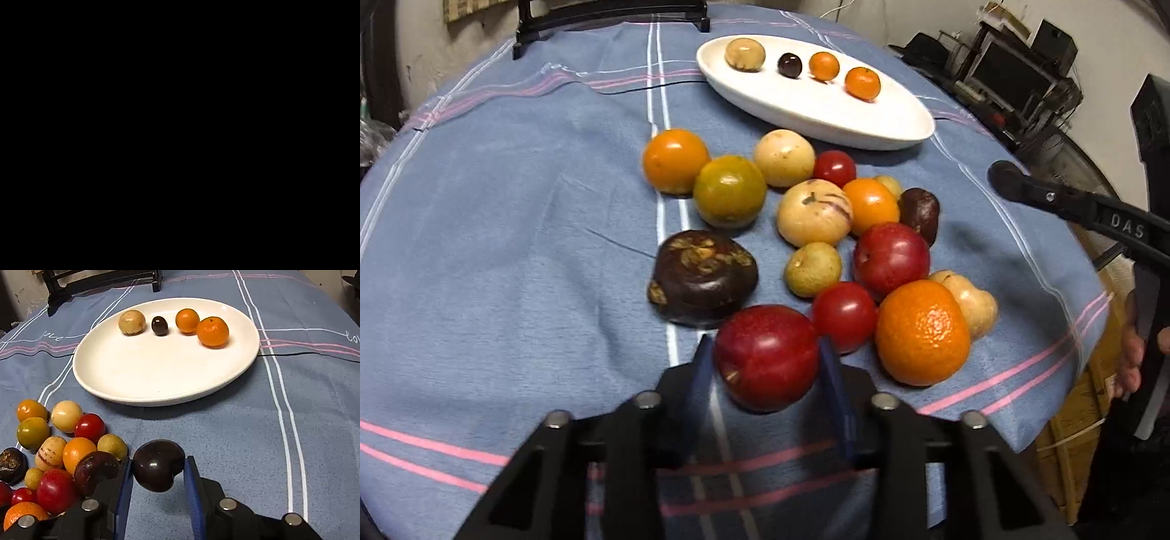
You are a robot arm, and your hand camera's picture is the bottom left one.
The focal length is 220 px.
Not the length, the width: how wide is the dark plum seen at 159,470? Report lengths in centimeters. 2.6 centimetres.
What's the depth of the dark plum seen at 159,470 in this frame? Report lengths in centimeters. 11.1 centimetres.
